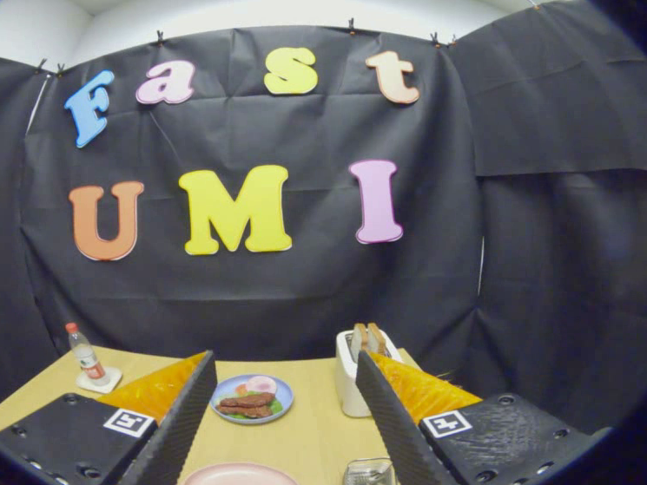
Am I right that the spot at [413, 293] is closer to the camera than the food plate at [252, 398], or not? no
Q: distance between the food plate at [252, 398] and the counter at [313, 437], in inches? The actual distance between the food plate at [252, 398] and the counter at [313, 437] is close to 7.2 in.
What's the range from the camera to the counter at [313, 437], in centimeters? The z-distance from the camera to the counter at [313, 437] is 43.8 cm.
